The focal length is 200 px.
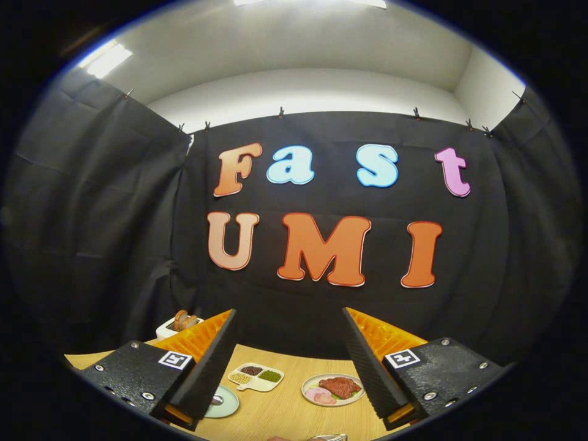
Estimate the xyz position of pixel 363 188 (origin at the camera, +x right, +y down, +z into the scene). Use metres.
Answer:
(0.287, -0.155, 0.789)

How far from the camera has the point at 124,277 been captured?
711 mm

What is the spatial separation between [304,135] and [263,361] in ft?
3.79

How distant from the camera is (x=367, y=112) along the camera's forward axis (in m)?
0.86

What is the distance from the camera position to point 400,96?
1.04 meters

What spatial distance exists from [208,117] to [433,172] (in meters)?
1.57

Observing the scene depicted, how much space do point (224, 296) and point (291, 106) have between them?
139.3 centimetres

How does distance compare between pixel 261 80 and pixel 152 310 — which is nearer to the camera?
pixel 152 310

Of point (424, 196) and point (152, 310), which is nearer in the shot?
point (424, 196)

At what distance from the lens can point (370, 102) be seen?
3.520ft

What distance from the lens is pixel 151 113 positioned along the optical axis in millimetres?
787

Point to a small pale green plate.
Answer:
(228, 403)

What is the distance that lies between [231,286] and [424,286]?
0.86m

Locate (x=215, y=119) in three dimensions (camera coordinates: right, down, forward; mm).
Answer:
(-593, -892, 1263)

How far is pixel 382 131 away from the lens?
0.81 metres

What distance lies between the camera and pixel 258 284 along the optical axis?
83.5cm

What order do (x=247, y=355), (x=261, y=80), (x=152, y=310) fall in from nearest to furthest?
(x=247, y=355), (x=152, y=310), (x=261, y=80)

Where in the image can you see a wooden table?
(286, 407)

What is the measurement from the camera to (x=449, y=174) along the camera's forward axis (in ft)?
2.27
